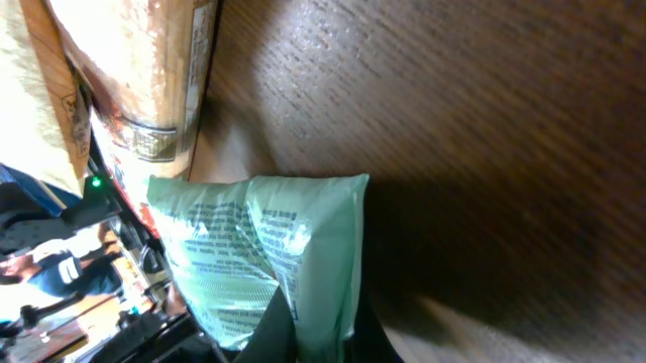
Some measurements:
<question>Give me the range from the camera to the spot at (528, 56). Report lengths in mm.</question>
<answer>The spot at (528, 56) sits about 45 mm away.</answer>
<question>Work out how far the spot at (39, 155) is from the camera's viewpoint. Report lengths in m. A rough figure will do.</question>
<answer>Looks like 0.13 m.</answer>
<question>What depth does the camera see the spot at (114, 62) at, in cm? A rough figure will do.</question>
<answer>Somewhere near 10 cm.</answer>
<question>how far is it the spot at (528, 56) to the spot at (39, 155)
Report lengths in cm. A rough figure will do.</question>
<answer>It's about 17 cm.</answer>
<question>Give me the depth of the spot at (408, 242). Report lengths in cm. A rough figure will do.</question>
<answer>Estimated at 8 cm.</answer>
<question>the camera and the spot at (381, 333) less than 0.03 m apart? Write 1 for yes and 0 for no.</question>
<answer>0</answer>
